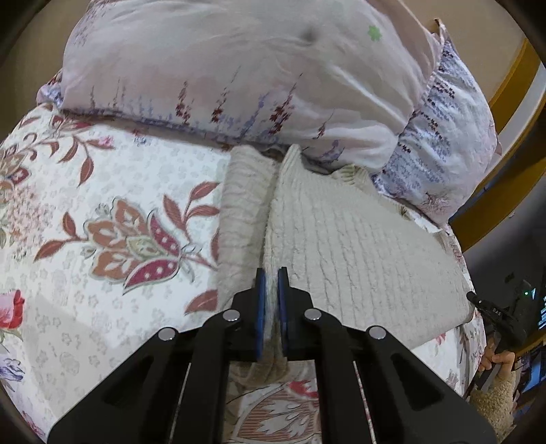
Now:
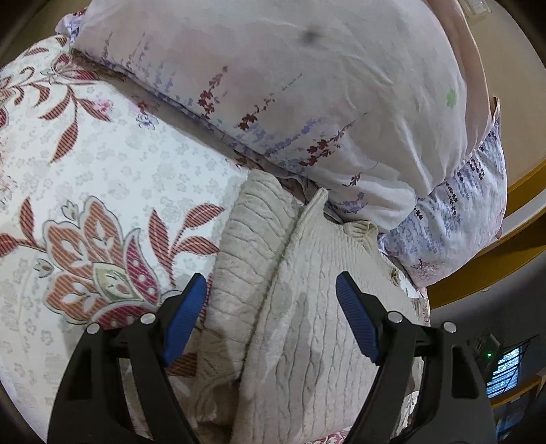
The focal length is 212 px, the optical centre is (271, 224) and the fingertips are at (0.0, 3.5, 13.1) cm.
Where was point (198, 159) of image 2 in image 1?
[189, 155]
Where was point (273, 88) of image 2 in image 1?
[224, 83]
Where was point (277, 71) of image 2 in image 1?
[222, 71]
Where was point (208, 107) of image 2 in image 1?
[185, 115]
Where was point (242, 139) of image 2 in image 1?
[219, 131]
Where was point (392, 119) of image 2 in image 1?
[325, 69]
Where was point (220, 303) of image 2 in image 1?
[225, 242]
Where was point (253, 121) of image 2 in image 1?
[220, 113]
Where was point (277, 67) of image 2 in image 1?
[221, 68]
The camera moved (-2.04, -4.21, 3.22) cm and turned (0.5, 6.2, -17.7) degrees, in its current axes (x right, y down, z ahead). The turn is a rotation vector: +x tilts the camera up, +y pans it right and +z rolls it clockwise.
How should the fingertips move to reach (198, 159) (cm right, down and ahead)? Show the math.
In image 1: (189, 155)
Lens distortion: too large to triangulate
Depth by eye ≈ 15.5 cm
Right of the camera ≈ -5.8 cm
Down from the camera ≈ -5.1 cm
From the fingertips = (right, down, depth) − fingertips = (-5.8, -5.1, 15.5) − (0.0, 3.5, 13.1) = (-5.8, -8.6, 2.4) cm
Between the fingers? no
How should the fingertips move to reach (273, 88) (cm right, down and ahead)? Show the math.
In image 1: (224, 83)
Lens distortion: noticeable, but triangulation still works here
Without the rotation = (224, 83) rotated by (-0.5, -6.2, 17.7) degrees = (246, 72)
Parallax in x = 246 − 273 = -27 px
Pixels from centre = 246 − 271 = -25 px
Depth = (focal length × move right − pixels from centre × move ahead) ÷ parallax = (212 × (-2.04) − (-25) × 3.22) ÷ (-27) = (-432.48 − (-80.5)) ÷ (-27) = -351.98 ÷ (-27) = 13.0 cm
Right of the camera ≈ 0.2 cm
Down from the camera ≈ -9.8 cm
From the fingertips = (right, down, depth) − fingertips = (0.2, -9.8, 13.0) − (0.0, 3.5, 13.1) = (0.2, -13.3, -0.1) cm
Between the fingers? no
